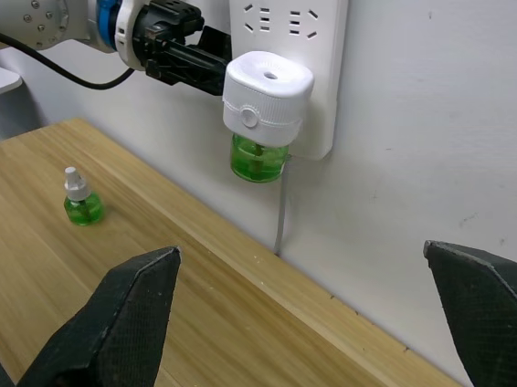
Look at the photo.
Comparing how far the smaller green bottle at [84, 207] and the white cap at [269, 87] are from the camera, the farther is the smaller green bottle.
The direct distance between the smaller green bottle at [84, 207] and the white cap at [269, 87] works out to 33.2 cm.
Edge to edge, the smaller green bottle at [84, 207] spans 3.6 cm.
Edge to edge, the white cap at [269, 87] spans 5.9 cm.
